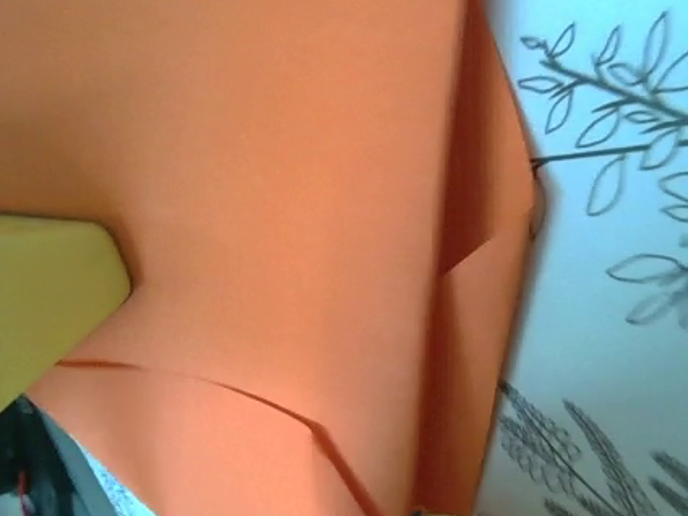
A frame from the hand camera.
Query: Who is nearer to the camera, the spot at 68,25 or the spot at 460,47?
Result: spot at 460,47
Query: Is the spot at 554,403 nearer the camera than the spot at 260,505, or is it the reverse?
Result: spot at 554,403
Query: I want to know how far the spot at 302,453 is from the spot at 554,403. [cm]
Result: 4.9
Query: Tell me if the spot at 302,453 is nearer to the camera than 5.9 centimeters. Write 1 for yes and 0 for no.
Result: 0
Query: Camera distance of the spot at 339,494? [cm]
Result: 10.8
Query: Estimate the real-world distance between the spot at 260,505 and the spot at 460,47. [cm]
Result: 9.1
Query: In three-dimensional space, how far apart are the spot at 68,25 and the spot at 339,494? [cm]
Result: 9.2
